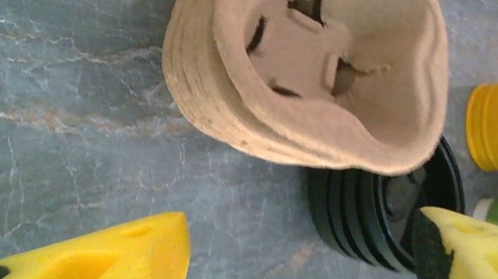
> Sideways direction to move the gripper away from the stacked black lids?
left
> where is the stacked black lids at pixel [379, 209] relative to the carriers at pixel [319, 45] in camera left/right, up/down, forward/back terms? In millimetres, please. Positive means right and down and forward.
[+31, +83, +8]
